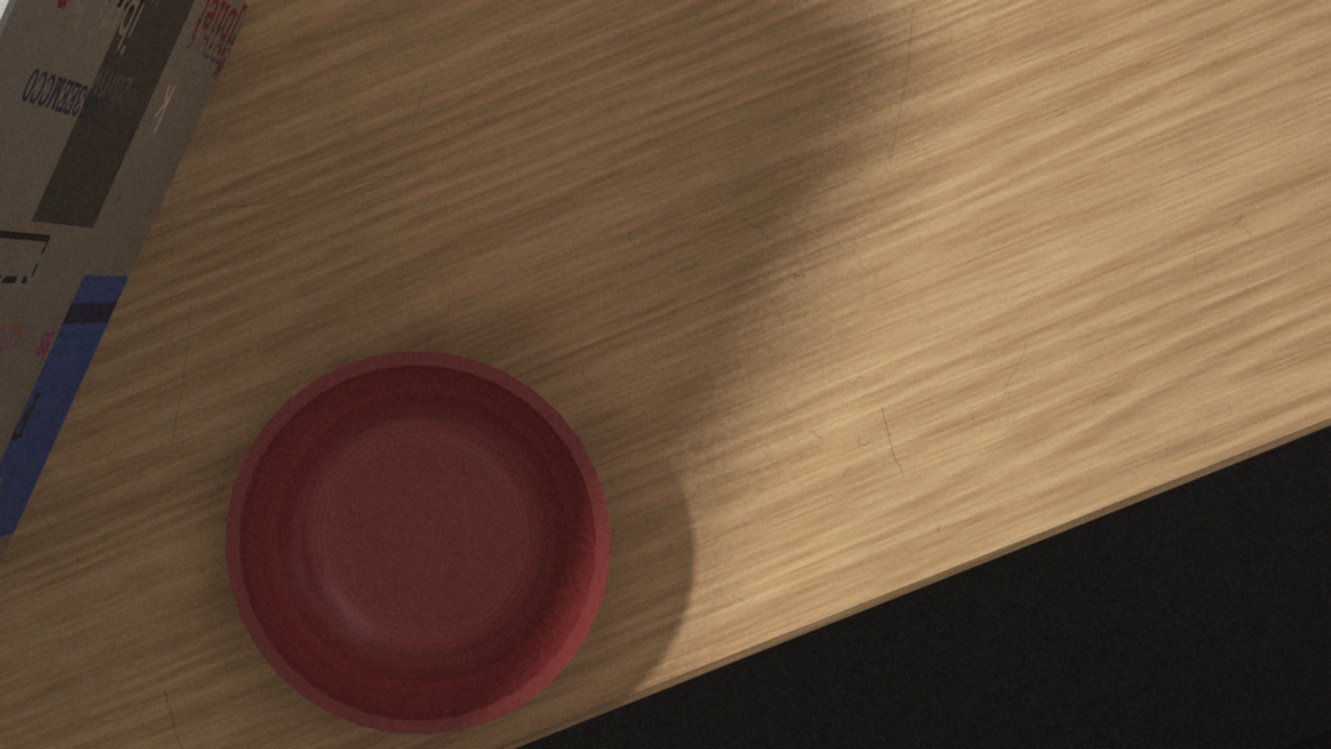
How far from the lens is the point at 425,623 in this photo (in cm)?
50.6

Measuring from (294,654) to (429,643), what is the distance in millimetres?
31

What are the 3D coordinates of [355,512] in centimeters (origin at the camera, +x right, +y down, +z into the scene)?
(-6.9, 3.1, 50.5)

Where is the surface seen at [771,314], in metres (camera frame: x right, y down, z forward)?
(0.024, -0.014, 0.507)

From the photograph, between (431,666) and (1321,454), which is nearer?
(431,666)

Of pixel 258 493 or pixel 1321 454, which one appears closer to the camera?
pixel 258 493

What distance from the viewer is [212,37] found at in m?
0.483

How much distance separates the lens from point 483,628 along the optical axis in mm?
505

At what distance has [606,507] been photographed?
0.488m

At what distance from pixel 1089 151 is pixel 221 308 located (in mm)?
197

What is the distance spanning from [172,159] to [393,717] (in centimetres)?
13.1

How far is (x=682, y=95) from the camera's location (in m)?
0.506

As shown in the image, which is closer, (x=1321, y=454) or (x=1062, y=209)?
(x=1062, y=209)

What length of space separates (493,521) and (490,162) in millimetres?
80

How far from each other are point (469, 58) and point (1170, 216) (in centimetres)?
16.1

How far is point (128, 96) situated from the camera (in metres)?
0.440

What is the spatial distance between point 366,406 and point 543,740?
25.68 inches

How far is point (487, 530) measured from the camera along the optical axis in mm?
505

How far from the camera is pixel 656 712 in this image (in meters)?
1.125

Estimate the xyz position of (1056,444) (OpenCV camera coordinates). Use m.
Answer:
(0.088, 0.016, 0.508)

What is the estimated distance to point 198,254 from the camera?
19.96 inches
